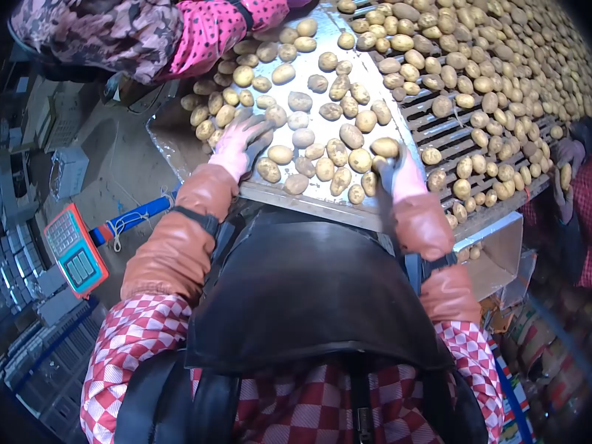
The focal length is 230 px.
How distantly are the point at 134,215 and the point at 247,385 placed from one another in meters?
0.817

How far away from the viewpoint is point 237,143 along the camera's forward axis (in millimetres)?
402

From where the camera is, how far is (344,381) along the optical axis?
122mm

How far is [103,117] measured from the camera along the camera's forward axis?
130.3 centimetres

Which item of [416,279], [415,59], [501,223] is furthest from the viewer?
[501,223]

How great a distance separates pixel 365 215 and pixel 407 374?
40.9 centimetres

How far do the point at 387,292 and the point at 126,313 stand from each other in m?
0.275

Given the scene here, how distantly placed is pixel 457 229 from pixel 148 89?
188.9 centimetres

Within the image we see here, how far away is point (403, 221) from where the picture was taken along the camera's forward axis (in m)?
0.337

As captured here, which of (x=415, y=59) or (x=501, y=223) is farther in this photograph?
(x=501, y=223)

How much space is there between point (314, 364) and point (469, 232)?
535 millimetres

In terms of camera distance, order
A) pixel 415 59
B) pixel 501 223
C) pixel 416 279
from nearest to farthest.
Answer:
pixel 416 279 → pixel 415 59 → pixel 501 223

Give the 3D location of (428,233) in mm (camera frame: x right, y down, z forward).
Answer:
(208, 18, 312)

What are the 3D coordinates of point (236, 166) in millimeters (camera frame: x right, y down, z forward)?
(-112, -104, 411)

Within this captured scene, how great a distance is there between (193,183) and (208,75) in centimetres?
29.9

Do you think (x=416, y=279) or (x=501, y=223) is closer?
(x=416, y=279)

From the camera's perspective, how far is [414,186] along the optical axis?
359 mm

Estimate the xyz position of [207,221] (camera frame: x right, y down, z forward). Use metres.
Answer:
(-0.151, -0.001, 0.371)

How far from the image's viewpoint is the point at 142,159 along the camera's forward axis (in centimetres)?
134.1

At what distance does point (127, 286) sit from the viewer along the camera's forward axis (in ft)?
0.780

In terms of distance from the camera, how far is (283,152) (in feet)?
1.533

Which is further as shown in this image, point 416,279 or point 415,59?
point 415,59

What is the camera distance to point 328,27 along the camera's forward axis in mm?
383
